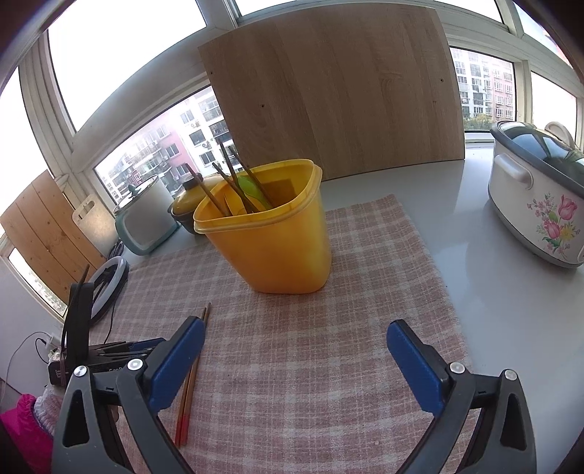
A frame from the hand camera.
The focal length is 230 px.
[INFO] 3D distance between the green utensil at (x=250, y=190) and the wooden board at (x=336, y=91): 29cm.
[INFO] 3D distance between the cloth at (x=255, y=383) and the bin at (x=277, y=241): 16cm.
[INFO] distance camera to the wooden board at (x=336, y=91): 36cm.
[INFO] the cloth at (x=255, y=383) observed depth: 22cm.
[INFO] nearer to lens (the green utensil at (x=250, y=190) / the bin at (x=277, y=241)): The bin.
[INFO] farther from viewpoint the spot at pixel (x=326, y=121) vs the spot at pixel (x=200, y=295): The spot at pixel (x=326, y=121).
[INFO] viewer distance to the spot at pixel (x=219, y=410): 21cm.
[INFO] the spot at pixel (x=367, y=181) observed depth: 45cm.
